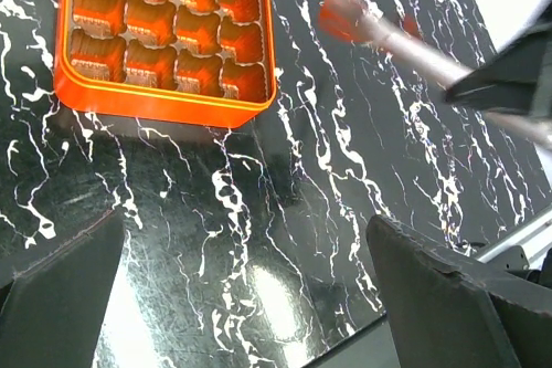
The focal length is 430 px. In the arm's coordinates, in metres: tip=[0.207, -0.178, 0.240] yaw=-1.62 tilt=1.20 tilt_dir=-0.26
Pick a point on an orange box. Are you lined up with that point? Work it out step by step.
Orange box: pixel (167, 39)
Where the gripper would land, going straight down: (109, 262)
Error right in the image: about 0.027 m
Error up in the image: about 0.201 m
Image right, in the arm's axes = (cos(yaw), sin(yaw)) = (cos(-1.62), sin(-1.62)) = (-0.049, -0.999)
Image up, in the arm's axes = (-sin(yaw), cos(yaw)) = (0.999, -0.049)
Move = error right * image right + error up * image up = 0.027 * (-0.049, -0.999) + 0.201 * (0.999, -0.049) = (0.199, -0.037) m
Target = tip + move = (0.207, -0.178) + (0.199, -0.037) = (0.406, -0.215) m
Distance to move = sqrt(0.199^2 + (-0.037)^2) = 0.202 m
Lined up (within 0.02 m)? 0.202 >= 0.02, so no
